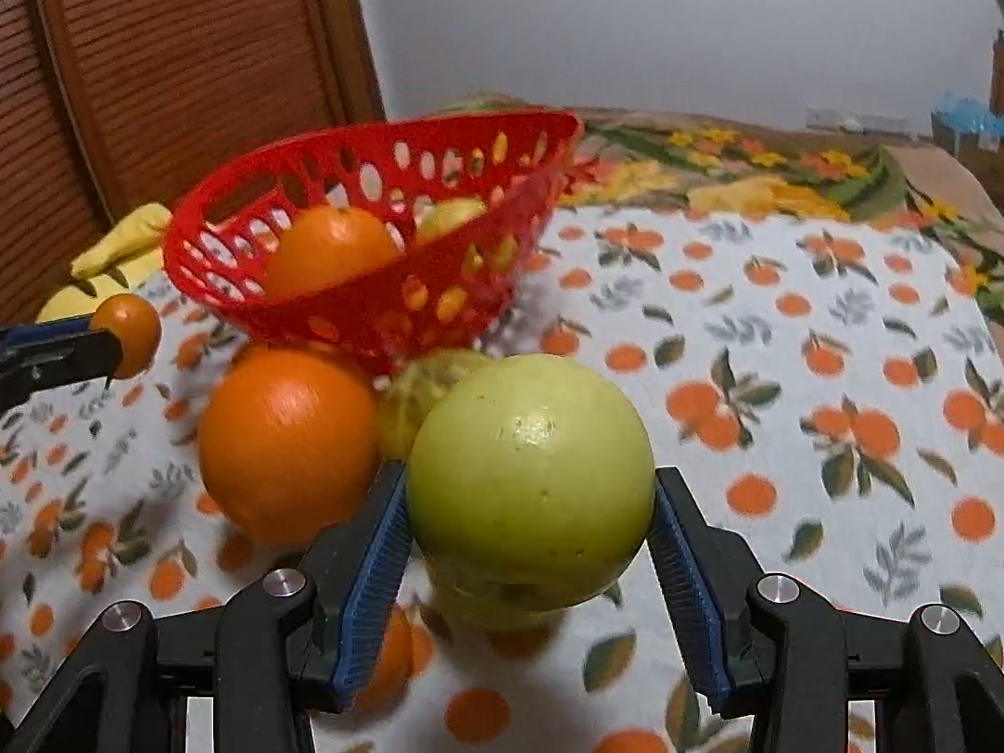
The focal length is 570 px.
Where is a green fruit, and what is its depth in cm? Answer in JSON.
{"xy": [531, 467], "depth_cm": 9.9}
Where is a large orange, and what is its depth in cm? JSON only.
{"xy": [289, 434], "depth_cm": 18.6}
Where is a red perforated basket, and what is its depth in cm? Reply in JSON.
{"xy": [449, 287], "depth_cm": 23.5}
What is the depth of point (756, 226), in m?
0.374
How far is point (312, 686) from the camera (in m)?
0.062
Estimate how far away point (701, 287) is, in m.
0.326
